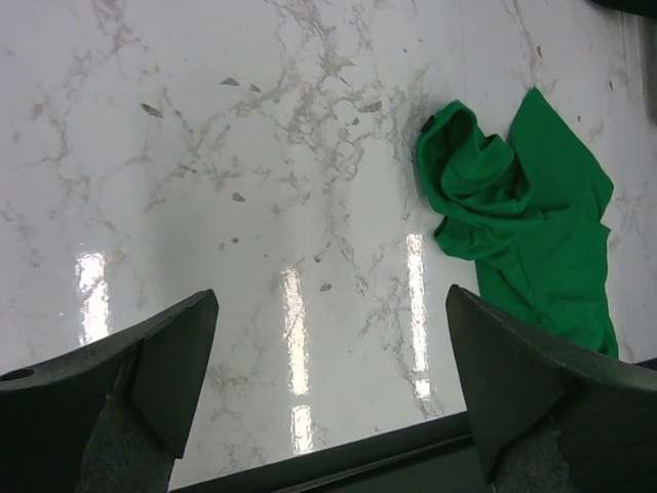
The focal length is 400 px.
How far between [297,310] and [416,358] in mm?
130

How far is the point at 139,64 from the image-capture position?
29.1 centimetres

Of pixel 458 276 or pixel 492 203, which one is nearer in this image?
pixel 492 203

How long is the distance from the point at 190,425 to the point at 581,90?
0.56m

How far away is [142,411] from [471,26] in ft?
1.51

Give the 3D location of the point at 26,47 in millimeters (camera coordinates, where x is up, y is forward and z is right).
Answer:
(133, 264, -204)

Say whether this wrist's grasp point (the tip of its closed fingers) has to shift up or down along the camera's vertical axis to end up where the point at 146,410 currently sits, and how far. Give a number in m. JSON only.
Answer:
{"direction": "down", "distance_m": 0.019}

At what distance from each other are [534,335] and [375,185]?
28.1 centimetres

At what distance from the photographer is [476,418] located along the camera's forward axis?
0.391ft

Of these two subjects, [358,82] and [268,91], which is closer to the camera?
[268,91]

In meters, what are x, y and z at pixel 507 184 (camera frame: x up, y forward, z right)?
(0.061, 0.383, 0.166)

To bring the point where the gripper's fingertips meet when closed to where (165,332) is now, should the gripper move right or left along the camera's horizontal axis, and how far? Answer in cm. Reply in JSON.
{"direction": "left", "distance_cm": 4.2}

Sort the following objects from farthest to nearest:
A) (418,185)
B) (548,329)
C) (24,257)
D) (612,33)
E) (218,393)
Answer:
(612,33)
(548,329)
(418,185)
(218,393)
(24,257)

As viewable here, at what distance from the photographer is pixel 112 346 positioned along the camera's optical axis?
0.09 metres

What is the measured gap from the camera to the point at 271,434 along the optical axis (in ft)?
1.07

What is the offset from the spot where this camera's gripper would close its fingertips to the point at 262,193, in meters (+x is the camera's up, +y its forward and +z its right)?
(0.063, 0.177, -0.056)

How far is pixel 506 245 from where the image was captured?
385 mm

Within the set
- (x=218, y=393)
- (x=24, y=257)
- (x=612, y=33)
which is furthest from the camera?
(x=612, y=33)

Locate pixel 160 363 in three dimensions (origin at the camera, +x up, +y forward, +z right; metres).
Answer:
(-0.029, 0.101, -0.044)

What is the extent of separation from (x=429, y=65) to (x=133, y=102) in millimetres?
271

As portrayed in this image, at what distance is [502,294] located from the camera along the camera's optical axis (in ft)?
1.35

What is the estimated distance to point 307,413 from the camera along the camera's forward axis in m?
0.34

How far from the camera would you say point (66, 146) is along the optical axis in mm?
272

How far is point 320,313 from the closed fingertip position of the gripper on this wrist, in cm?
19.9

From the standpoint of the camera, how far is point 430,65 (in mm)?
394

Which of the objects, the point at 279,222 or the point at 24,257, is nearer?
the point at 24,257

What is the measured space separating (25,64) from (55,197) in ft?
0.29
